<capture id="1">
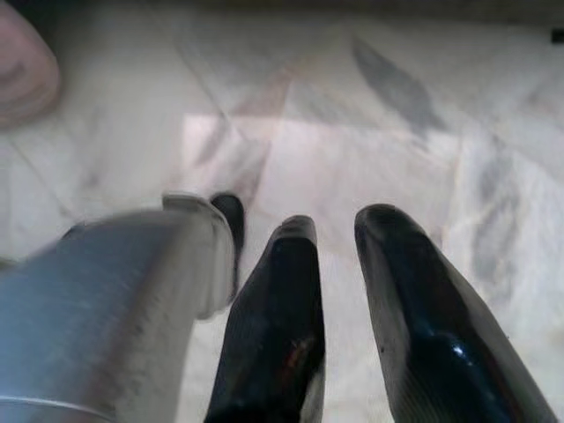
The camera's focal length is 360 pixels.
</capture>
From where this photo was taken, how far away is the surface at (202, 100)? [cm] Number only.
61
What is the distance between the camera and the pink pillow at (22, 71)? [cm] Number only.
47
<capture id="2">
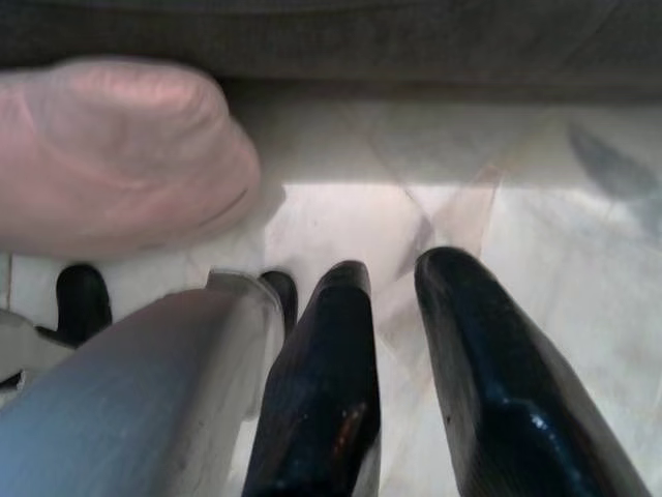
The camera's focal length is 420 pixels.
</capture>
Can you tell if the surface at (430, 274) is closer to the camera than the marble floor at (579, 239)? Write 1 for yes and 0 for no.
1
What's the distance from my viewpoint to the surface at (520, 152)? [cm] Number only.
64
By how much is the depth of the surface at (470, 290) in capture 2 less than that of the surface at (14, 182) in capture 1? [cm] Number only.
53
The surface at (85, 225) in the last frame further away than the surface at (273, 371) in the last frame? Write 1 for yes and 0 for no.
1
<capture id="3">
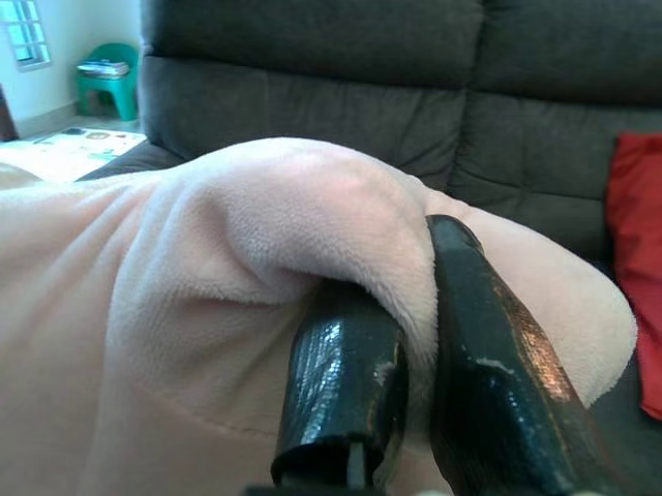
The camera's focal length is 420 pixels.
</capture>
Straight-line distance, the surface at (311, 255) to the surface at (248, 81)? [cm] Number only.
88
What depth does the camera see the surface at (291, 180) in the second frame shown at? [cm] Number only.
62
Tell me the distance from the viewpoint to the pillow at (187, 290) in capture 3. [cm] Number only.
7
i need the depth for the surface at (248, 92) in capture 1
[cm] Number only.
61
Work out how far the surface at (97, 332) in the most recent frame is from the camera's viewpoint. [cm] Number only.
10
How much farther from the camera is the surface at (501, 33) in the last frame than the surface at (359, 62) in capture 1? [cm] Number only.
20
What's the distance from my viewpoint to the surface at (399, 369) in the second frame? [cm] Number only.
64
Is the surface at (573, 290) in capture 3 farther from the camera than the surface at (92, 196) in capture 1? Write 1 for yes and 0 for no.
0
